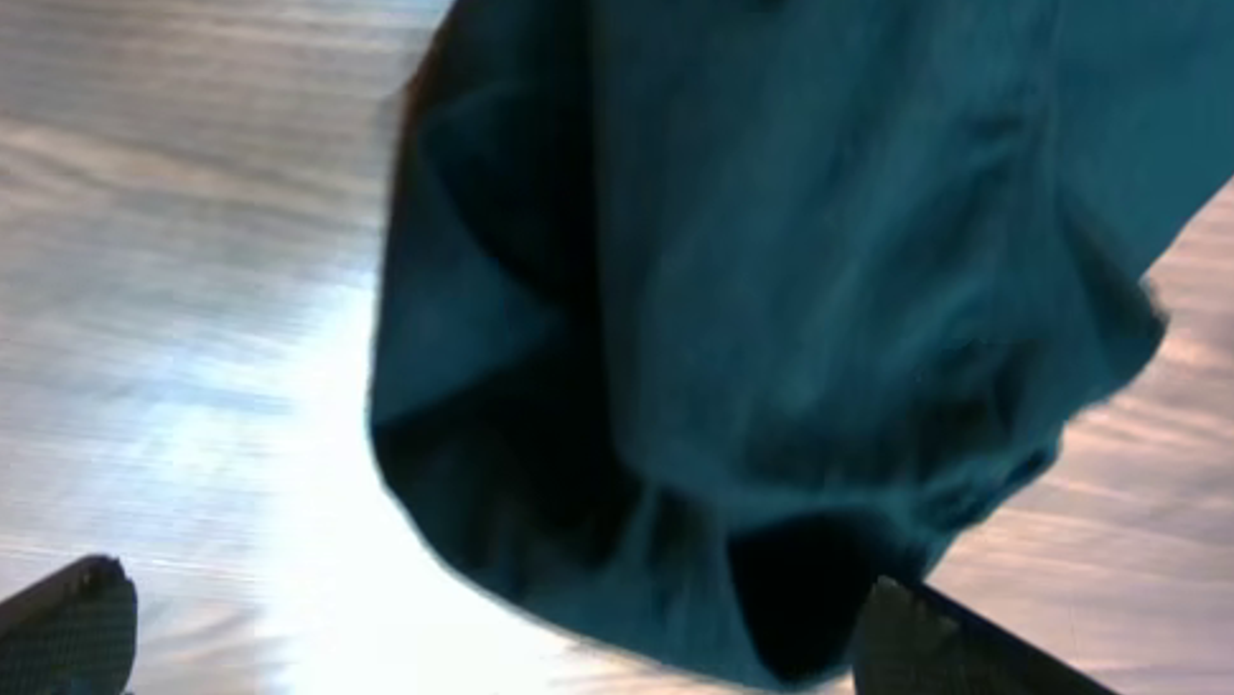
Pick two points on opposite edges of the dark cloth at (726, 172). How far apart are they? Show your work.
True size ≈ 17.1 cm
Edge pixels: (451, 7), (1103, 399)
Apparent size = √((1103 − 451)² + (399 − 7)²) = 761 px
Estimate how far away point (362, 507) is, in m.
0.28
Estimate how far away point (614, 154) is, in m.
0.17
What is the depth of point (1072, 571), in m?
0.35
